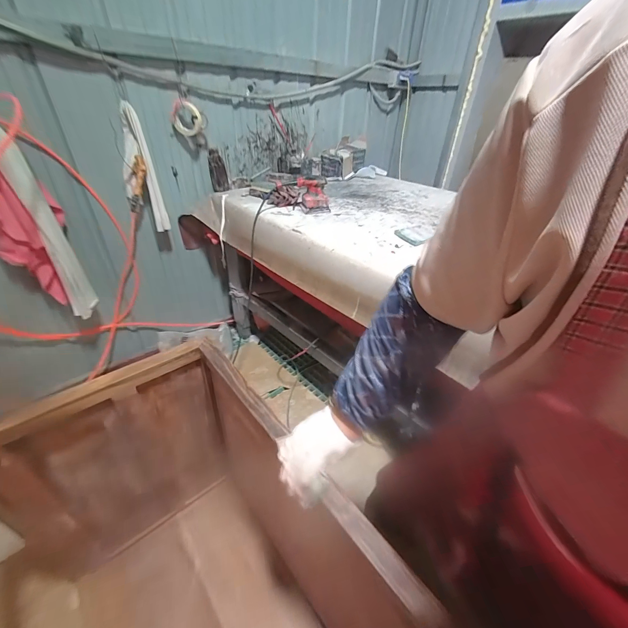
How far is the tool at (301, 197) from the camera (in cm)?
119.1
